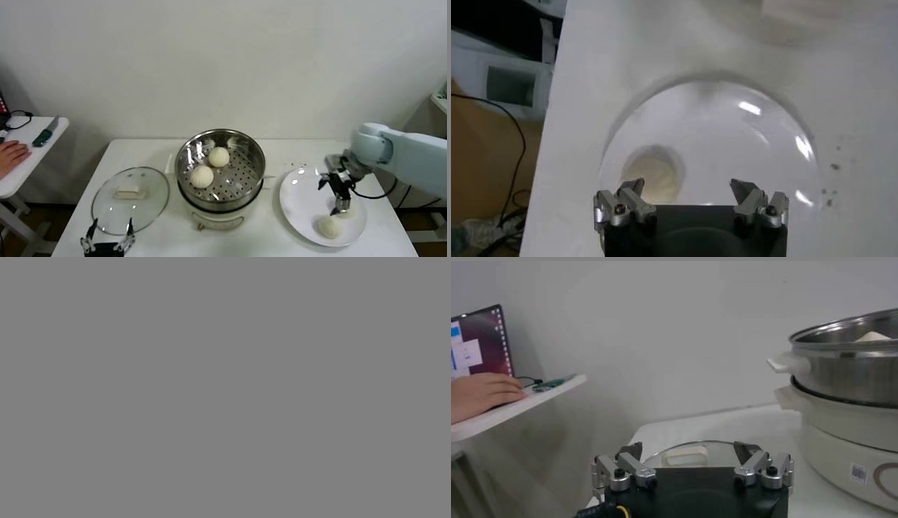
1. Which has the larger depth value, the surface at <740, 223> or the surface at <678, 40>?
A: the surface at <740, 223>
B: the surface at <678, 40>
B: the surface at <678, 40>
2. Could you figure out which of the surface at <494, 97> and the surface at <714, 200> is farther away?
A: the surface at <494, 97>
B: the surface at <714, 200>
A: the surface at <494, 97>
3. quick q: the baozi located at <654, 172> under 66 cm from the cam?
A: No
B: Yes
B: Yes
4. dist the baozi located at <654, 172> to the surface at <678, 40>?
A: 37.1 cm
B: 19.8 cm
B: 19.8 cm
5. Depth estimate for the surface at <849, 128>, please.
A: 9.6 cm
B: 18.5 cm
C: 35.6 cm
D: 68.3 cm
C: 35.6 cm
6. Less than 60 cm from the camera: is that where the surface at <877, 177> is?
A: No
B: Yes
B: Yes
